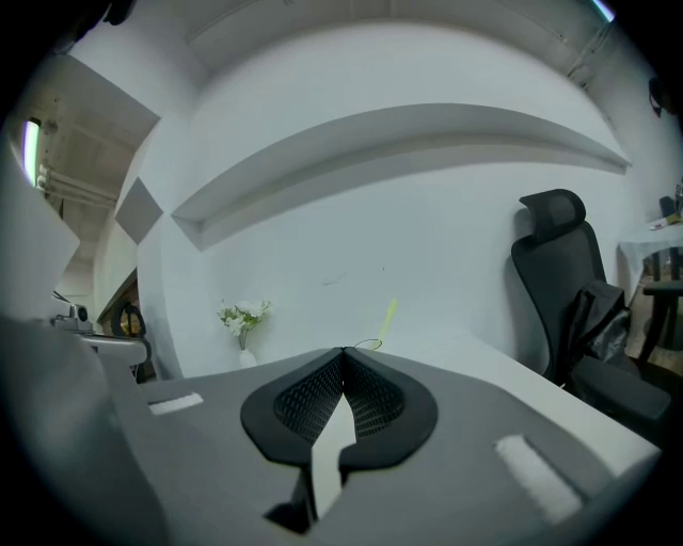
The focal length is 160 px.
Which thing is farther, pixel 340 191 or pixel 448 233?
pixel 340 191

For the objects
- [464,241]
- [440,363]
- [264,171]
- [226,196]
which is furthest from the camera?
[226,196]

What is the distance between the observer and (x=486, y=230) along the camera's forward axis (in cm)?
42.9

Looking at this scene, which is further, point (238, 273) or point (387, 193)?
point (238, 273)

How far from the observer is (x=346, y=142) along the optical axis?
46.6 cm

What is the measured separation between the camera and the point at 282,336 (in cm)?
52.4

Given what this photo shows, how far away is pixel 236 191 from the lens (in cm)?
54.4

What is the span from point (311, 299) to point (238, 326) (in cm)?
23.9

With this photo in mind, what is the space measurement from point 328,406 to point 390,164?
0.641 m

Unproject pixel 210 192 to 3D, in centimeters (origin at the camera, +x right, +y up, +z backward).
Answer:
(-51.1, 30.1, -48.4)

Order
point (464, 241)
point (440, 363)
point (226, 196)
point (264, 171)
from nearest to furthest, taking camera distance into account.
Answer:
point (440, 363) < point (464, 241) < point (264, 171) < point (226, 196)

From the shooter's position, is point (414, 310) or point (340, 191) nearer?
point (414, 310)

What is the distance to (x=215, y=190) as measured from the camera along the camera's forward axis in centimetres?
48.5

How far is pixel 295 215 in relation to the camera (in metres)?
0.543

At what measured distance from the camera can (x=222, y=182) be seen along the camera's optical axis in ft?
1.530

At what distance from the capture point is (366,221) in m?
0.500

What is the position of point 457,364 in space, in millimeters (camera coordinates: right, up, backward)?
(288, -238, -321)

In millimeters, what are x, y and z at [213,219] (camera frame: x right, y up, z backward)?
(-604, 239, -619)

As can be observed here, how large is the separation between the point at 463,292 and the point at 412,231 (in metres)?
0.253

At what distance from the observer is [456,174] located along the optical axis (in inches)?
17.92

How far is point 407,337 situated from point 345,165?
2.033ft

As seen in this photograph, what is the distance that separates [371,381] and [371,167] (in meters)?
0.610

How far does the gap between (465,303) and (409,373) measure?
0.516 meters
